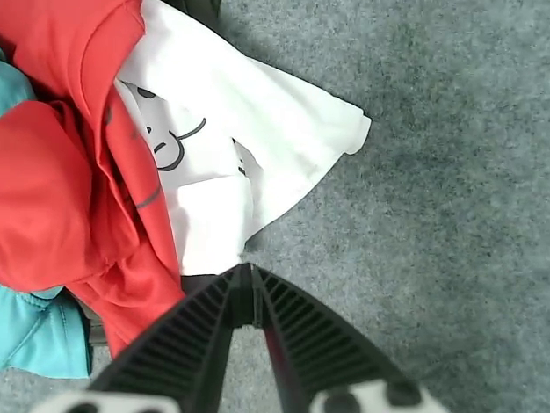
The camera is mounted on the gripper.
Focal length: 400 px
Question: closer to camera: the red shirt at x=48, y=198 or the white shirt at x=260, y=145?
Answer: red shirt

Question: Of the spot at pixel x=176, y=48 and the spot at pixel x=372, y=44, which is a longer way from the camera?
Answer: spot at pixel x=372, y=44

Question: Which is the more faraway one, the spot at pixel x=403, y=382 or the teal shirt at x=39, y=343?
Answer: teal shirt at x=39, y=343

